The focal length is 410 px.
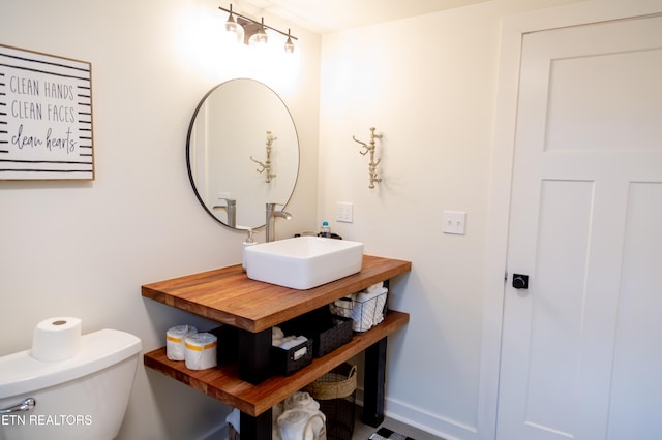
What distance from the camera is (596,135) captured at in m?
1.75

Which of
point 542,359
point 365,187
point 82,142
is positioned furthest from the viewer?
point 365,187

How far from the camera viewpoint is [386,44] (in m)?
2.26

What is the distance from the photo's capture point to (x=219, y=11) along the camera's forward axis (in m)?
1.90

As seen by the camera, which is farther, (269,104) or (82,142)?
(269,104)

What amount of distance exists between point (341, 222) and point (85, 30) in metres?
1.57

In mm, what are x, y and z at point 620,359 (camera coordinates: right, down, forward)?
(1231, 597, 1765)

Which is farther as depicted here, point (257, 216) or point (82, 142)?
point (257, 216)

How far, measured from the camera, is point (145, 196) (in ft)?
5.54

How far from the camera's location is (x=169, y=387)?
6.01ft

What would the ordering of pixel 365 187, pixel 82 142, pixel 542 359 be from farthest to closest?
pixel 365 187 → pixel 542 359 → pixel 82 142

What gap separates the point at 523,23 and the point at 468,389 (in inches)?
69.8

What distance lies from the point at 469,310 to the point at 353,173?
99 cm

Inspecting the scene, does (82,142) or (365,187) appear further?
(365,187)

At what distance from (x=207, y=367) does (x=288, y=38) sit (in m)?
1.67

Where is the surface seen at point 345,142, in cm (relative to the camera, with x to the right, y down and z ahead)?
(9, -46, 246)

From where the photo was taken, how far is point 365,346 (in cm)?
192

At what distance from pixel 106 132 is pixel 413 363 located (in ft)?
6.15

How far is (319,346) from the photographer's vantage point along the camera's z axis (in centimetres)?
170

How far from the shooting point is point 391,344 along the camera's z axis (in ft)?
7.79

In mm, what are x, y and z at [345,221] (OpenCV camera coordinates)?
(90, 9, 2500)

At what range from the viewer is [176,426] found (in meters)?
1.88

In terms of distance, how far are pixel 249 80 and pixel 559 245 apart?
1663mm
